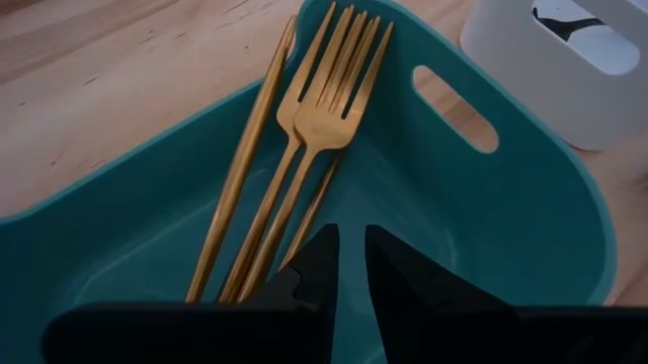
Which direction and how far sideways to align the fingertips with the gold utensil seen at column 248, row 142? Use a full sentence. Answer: Compared with the fingertips, the gold utensil seen at column 248, row 142 sits off to the side by 0.042 metres to the left.
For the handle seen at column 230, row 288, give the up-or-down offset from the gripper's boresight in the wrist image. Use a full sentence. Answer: Viewed through the wrist-mounted camera, the handle seen at column 230, row 288 is displaced vertically from the gripper's boresight by 0.024 metres down.
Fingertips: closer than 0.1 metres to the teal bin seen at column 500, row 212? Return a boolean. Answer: true
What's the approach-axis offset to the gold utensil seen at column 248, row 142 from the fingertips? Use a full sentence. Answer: The fingertips would draw level with the gold utensil seen at column 248, row 142 after a forward move of 0.036 metres.
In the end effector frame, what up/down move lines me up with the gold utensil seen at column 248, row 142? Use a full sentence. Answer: In the end effector frame, the vertical misalignment between the approach axis and the gold utensil seen at column 248, row 142 is 0.026 metres up.
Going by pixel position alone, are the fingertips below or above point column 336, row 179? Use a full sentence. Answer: The fingertips appear below point column 336, row 179 in the image.
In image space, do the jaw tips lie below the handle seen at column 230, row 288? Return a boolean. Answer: False.
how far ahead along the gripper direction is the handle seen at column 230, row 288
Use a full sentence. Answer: Along the gripper's pointing direction, the handle seen at column 230, row 288 lies ahead of the fingertips by 0.007 metres.
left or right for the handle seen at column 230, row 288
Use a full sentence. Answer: In the photo, the handle seen at column 230, row 288 is found to the left of the gripper.
